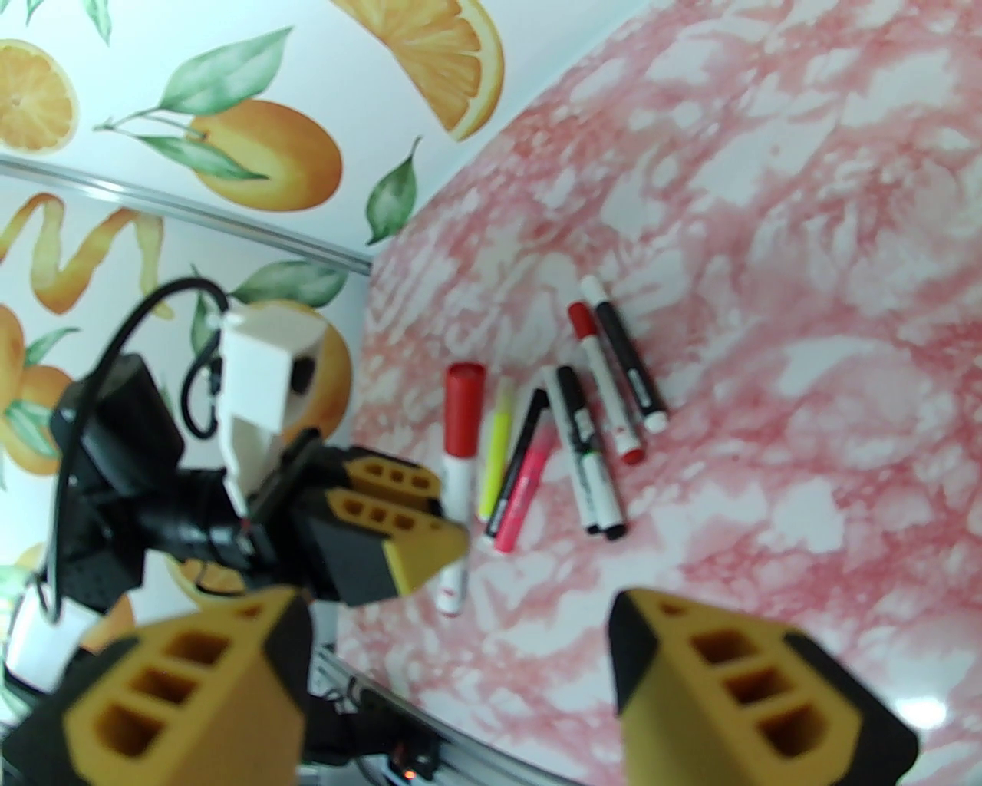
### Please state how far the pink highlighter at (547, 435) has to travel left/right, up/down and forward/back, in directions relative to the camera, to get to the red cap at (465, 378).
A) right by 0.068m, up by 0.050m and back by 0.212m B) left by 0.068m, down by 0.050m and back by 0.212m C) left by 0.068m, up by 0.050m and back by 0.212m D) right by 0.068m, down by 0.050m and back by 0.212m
C

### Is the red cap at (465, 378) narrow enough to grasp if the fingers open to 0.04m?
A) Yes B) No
A

